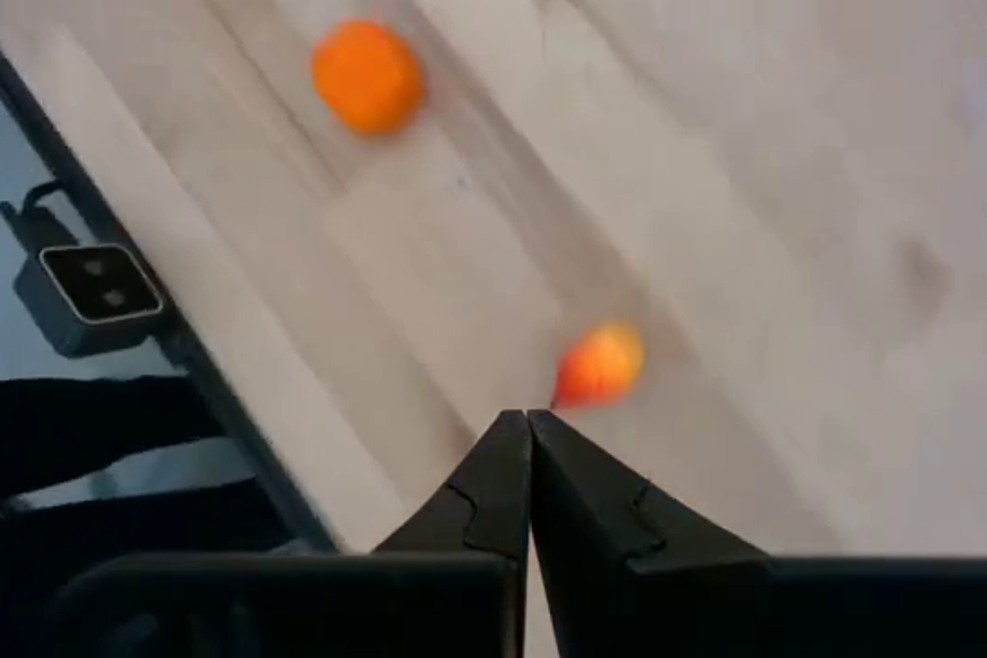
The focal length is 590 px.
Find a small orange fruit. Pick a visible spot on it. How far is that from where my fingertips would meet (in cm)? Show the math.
Where the fingertips would meet: at (521, 433), depth: about 10.9 cm
Small orange fruit: at (366, 72), depth: about 21.6 cm
Ahead = object depth - fingertip depth = 21.6 - 10.9 = 10.7 cm
Right of the fingertips: about -4.7 cm
Down from the fingertips: about -11.5 cm
Distance = sqrt(ahead^2 + right^2 + down^2) = sqrt(10.7^2 + (-4.7)^2 + (-11.5)^2) = 16.4 cm
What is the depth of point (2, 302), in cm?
154.6
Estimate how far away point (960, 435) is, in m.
0.191
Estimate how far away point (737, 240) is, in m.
0.206
